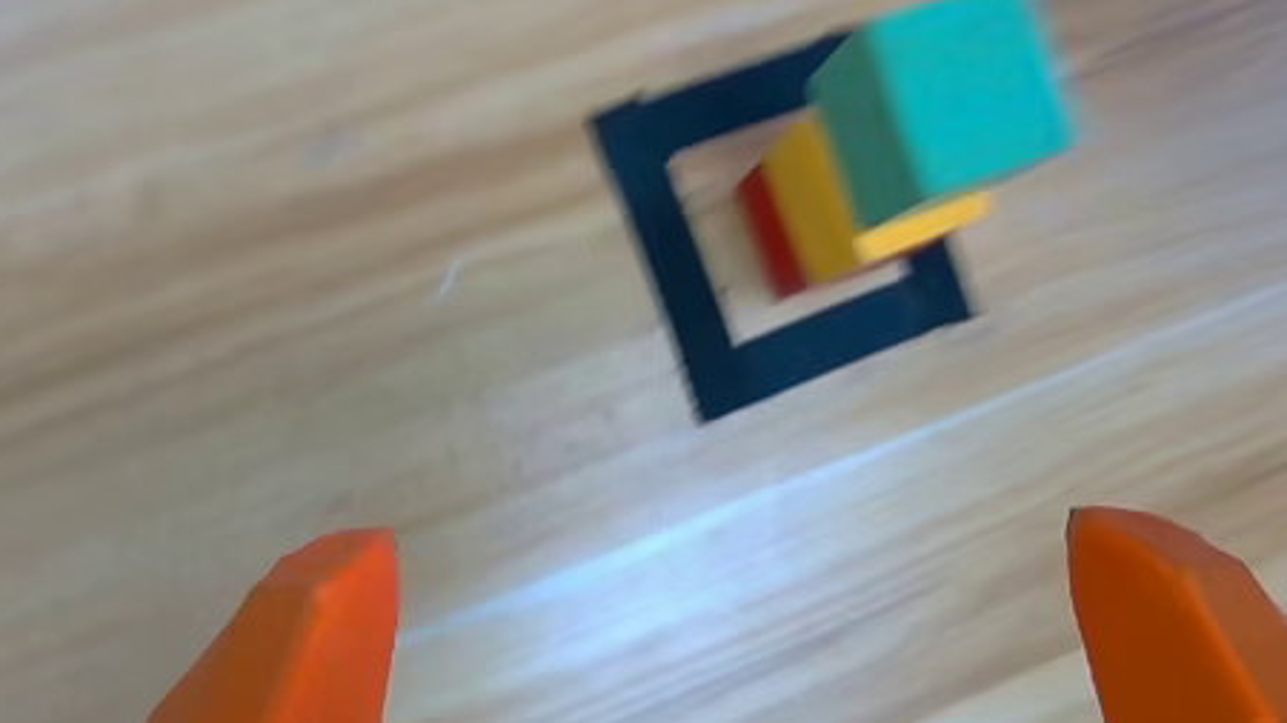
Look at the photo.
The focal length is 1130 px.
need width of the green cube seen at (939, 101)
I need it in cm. 5 cm
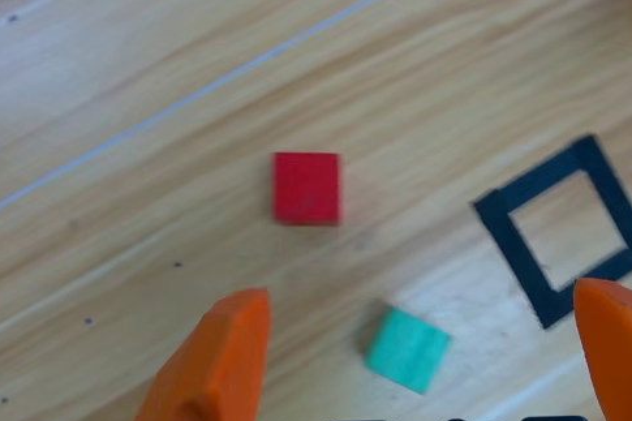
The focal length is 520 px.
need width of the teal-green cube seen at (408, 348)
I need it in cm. 4 cm
